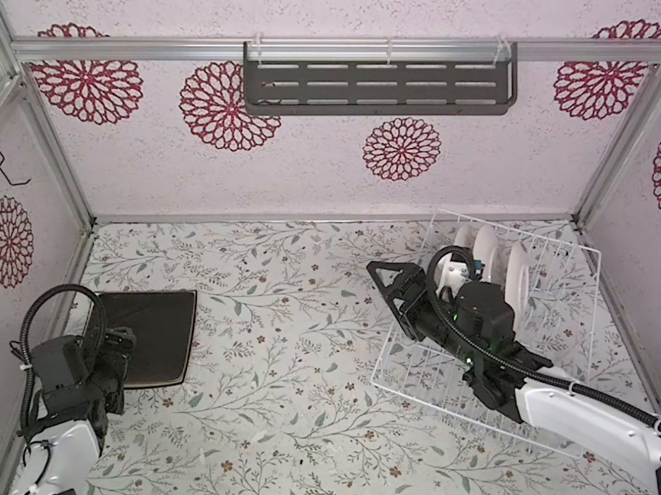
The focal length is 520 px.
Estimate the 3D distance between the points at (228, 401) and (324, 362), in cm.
19.2
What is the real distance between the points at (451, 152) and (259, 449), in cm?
73.7
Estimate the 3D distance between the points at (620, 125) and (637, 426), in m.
0.804
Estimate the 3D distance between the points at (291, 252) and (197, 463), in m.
0.492
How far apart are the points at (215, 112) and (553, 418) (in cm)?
82.7
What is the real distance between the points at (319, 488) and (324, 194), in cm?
65.8
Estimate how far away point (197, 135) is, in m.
1.101
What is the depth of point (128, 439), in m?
0.906
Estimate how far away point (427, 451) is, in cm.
89.5
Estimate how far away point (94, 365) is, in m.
0.766
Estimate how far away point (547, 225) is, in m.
1.233
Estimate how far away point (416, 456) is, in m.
0.888
